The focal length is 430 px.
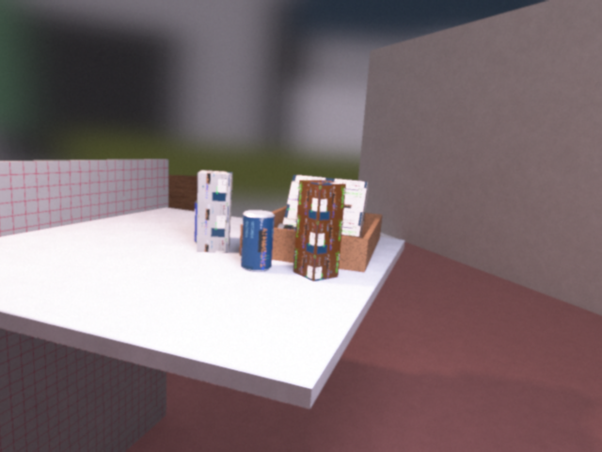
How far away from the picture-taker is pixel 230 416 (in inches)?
70.76

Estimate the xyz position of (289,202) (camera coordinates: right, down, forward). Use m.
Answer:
(-0.034, -0.068, 1.251)

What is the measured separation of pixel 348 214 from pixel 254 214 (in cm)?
39.0

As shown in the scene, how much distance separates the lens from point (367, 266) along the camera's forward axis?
99.4 cm

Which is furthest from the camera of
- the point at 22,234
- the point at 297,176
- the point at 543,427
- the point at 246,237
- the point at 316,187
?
the point at 543,427

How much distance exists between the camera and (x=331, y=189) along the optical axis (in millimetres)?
846

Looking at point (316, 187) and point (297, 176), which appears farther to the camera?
point (297, 176)

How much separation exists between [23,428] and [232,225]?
77.4 cm

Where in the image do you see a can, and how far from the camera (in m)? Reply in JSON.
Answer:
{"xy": [257, 240], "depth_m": 0.889}

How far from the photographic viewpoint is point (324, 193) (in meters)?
0.84

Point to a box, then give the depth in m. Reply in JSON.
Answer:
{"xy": [213, 211], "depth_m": 1.016}

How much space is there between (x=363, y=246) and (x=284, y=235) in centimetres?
18.3

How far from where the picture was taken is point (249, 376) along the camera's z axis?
519mm

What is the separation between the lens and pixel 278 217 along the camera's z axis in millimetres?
1251

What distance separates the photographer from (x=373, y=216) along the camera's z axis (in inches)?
51.66

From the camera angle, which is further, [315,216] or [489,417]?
[489,417]

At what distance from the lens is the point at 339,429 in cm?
174.3

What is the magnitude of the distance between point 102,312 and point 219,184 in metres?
0.42

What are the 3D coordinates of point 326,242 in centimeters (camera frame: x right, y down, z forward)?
(5.3, 3.3, 86.6)
